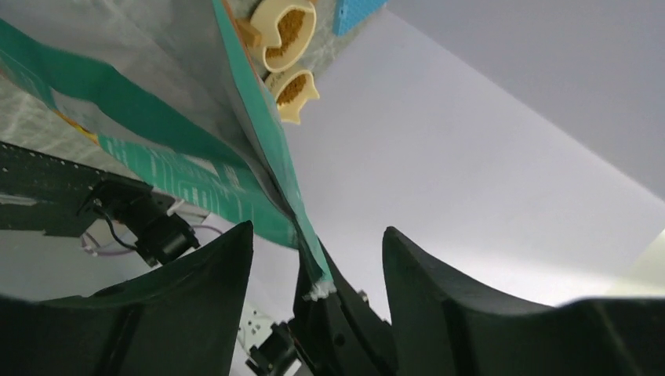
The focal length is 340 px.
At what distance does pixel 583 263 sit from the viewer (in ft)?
2.561

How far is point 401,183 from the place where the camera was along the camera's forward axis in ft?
2.787

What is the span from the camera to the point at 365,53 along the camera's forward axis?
36.13 inches

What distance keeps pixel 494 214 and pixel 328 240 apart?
16.13 inches

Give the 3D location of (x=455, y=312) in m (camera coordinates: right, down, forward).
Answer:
(0.023, 0.023, 0.063)

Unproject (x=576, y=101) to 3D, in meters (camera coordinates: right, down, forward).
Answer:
(0.542, -0.197, 0.741)

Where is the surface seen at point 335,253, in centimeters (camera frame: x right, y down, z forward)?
(0.9, 15.5, 83.3)

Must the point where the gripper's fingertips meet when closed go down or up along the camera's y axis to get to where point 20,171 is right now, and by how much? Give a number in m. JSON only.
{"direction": "up", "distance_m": 0.040}

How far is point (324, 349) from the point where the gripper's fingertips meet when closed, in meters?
0.152

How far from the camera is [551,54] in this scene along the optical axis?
2.271 feet

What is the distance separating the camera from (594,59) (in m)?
0.638

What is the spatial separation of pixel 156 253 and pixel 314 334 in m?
0.384

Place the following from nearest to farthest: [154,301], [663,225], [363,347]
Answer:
[154,301] → [363,347] → [663,225]

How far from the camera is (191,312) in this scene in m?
0.084

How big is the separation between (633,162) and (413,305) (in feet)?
3.130

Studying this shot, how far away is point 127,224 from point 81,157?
0.158 metres

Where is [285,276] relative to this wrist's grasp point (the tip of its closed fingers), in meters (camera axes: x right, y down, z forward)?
(-0.109, 0.195, 0.686)

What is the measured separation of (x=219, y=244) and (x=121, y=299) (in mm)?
47

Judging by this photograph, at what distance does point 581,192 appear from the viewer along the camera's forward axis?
0.807 metres

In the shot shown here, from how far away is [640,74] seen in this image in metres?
0.599

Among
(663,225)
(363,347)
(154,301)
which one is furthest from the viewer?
(663,225)

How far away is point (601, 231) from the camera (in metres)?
0.788

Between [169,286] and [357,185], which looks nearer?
[169,286]

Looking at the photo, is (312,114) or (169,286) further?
(312,114)

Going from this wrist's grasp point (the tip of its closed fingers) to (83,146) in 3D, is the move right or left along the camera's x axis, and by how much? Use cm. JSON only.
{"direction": "left", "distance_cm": 32.7}

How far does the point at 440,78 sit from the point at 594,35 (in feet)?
1.123
